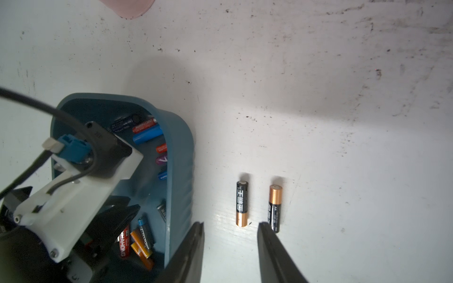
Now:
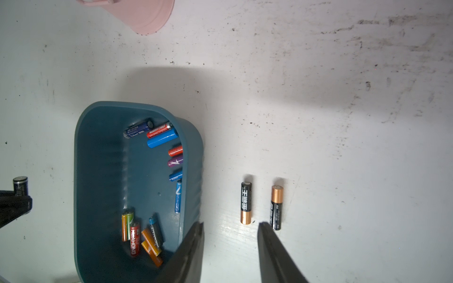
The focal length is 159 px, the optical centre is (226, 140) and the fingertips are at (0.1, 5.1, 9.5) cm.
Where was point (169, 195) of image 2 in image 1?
[158, 194]
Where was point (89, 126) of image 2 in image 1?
[66, 120]
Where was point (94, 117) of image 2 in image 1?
[71, 110]
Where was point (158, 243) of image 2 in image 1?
[148, 244]
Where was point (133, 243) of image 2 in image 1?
[123, 244]
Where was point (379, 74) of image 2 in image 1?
[392, 61]
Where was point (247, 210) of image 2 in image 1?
[243, 212]
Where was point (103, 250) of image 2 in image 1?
[90, 253]
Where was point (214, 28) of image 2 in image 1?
[205, 10]
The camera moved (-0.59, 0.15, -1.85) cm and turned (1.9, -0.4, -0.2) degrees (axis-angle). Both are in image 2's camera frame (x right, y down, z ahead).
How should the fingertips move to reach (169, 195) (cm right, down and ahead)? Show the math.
Match in image 1: (158, 194)
Lens distortion: small, but non-square pixels can throw off triangulation
Estimated depth ≈ 24.0 cm
Right of the camera ≈ -8.7 cm
Down from the camera ≈ 7.6 cm
From the fingertips = (right, down, depth) − fingertips = (-8.7, 7.6, 24.0) − (0.1, 5.1, 9.5) = (-8.8, 2.5, 14.5) cm
Would the fingertips close on that exact spot? no
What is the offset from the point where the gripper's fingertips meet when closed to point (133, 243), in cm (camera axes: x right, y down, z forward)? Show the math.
Match in image 1: (123, 244)
Lens distortion: small
Corrected for the turn = (123, 244) rotated by (-1.9, 0.4, 0.2) degrees = (122, 251)
Parallax in x = 122 − 133 = -11 px
Pixels from centre = 122 − 226 = -104 px
Depth = (focal length × move right − pixels from centre × move ahead) / parallax = (159 × (-0.59) − (-104) × (-1.85)) / (-11) = (-93.81 − 192.4) / (-11) = -286.21 / (-11) = 26.0 cm
Right of the camera ≈ -15.2 cm
Down from the camera ≈ 15.6 cm
From the fingertips = (right, down, depth) − fingertips = (-15.2, 15.6, 26.0) − (0.1, 5.1, 9.5) = (-15.3, 10.5, 16.5) cm
Would the fingertips close on that exact spot? no
